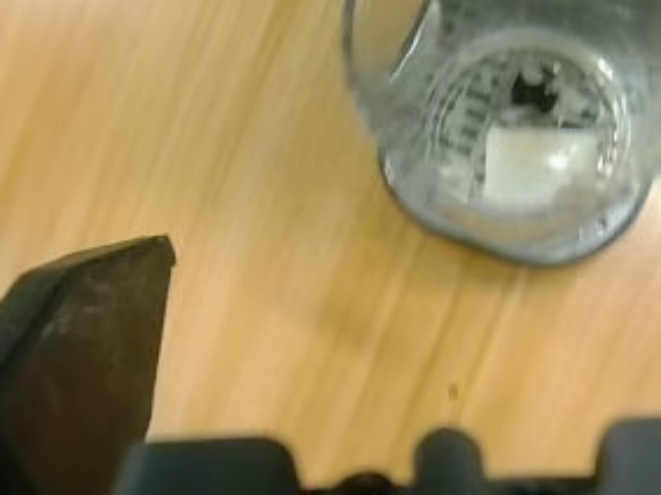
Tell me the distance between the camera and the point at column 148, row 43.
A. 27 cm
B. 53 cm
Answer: A.
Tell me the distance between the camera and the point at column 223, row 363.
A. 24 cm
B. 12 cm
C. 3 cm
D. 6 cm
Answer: A.
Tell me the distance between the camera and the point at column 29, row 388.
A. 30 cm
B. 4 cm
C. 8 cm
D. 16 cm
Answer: C.
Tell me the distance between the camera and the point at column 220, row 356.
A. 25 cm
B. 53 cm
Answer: A.
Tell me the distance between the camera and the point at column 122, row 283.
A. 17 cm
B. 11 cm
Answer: B.
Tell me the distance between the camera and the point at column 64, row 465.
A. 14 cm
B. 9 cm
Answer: B.
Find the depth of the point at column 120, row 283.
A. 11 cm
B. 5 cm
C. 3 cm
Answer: A.
